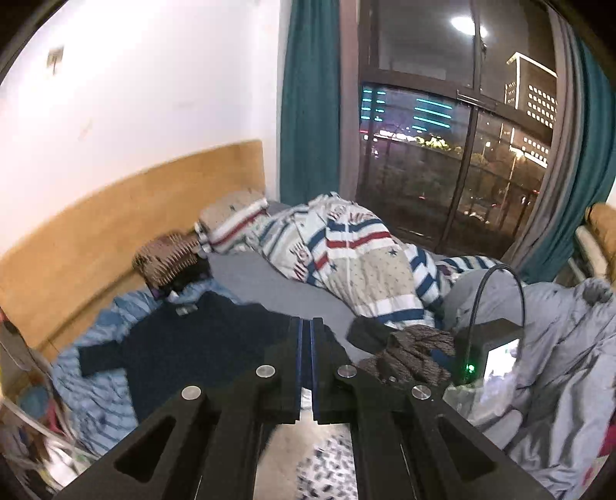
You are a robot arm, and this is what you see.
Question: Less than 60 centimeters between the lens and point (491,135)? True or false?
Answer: False.

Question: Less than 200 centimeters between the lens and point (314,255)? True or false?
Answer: True.

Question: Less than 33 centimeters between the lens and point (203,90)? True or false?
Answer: False.

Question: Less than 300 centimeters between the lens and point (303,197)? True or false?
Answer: True.

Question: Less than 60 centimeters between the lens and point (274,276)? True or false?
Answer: False.

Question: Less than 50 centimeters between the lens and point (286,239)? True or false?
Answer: False.

